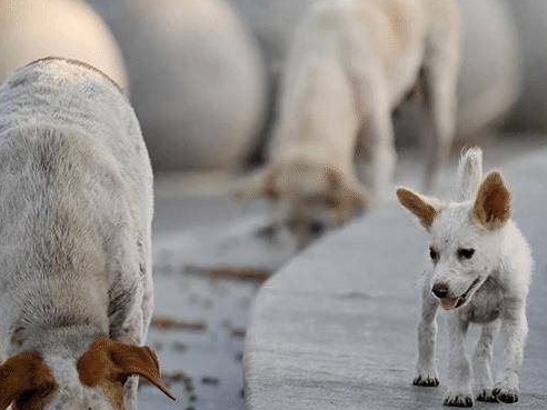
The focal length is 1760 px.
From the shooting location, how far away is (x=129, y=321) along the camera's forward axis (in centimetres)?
611

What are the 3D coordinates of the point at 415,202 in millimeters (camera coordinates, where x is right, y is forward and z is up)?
(465, 5790, 7)

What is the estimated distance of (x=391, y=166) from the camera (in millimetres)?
13136

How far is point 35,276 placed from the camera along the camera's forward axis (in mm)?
5687

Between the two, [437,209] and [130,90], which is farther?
[130,90]

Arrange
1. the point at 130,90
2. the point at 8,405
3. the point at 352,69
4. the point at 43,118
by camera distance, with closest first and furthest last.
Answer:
the point at 8,405
the point at 43,118
the point at 352,69
the point at 130,90

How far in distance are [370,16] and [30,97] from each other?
683cm

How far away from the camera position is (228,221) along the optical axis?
14911 mm

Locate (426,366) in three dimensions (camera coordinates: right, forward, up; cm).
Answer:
(56, 640, -59)

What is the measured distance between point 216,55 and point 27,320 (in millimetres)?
11424

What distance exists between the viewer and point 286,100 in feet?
40.2

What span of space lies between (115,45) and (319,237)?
493 cm

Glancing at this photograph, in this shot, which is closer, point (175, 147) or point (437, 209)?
point (437, 209)

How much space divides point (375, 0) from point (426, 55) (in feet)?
3.39

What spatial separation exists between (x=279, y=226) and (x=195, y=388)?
3.09 metres

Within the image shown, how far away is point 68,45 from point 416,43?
309cm

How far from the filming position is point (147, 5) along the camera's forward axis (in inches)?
673

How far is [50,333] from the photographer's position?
5554 mm

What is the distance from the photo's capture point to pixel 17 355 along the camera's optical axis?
548 centimetres

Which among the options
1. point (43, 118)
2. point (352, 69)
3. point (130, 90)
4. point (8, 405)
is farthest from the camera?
point (130, 90)

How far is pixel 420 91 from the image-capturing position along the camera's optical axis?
14.9 meters

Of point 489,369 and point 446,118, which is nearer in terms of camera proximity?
point 489,369

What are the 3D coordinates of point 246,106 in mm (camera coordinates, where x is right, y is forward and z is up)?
(-266, 17178, 964)
